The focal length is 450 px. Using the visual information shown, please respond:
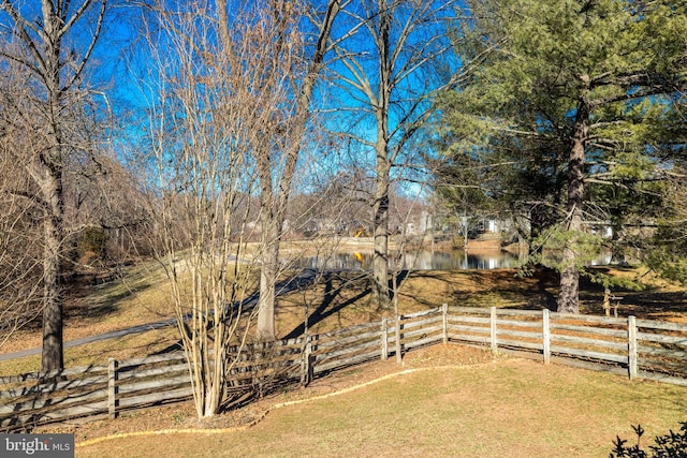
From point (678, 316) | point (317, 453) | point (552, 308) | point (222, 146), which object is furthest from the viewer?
point (552, 308)

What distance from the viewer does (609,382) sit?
775 cm

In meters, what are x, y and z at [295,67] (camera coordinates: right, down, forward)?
(-0.89, -3.02, 8.33)

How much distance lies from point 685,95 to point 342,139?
29.2 ft

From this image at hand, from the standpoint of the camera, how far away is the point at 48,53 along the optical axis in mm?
9461

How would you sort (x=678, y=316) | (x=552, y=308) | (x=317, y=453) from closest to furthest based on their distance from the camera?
(x=317, y=453) → (x=678, y=316) → (x=552, y=308)

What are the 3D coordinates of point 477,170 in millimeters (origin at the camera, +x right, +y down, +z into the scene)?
(4488, -1983, 15000)

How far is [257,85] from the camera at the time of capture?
22.0ft

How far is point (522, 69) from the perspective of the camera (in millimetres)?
9914

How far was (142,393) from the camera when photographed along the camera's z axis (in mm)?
9727

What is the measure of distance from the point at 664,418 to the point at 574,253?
5272 millimetres

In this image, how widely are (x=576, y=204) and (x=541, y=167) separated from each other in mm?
5017

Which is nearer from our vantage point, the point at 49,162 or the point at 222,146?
the point at 222,146

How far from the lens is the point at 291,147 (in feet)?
23.7

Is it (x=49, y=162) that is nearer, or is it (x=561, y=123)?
(x=49, y=162)

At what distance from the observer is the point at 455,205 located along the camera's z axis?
15766mm

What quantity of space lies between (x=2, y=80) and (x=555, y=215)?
14828 mm

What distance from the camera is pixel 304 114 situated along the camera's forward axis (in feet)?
25.6

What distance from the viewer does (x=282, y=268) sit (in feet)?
25.6

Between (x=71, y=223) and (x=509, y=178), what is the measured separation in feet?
41.9

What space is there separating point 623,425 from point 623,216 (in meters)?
8.24

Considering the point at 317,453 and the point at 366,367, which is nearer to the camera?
the point at 317,453

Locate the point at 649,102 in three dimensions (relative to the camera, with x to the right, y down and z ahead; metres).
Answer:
(7.62, -3.15, 11.10)
